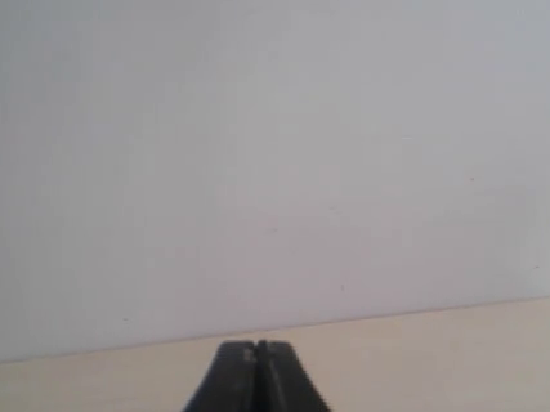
Less than 0.4 m from the camera: is that where the surface at x=36, y=319 is? Yes or no?
=> No
Is the surface at x=282, y=102 farther from the camera than the surface at x=465, y=317? Yes or no?
=> No
i need the depth for the surface at x=353, y=402
Roughly is fine.
=> Around 0.60 m
For this image, determine the depth of the surface at x=367, y=310. Roughly is fine.
=> Around 0.75 m
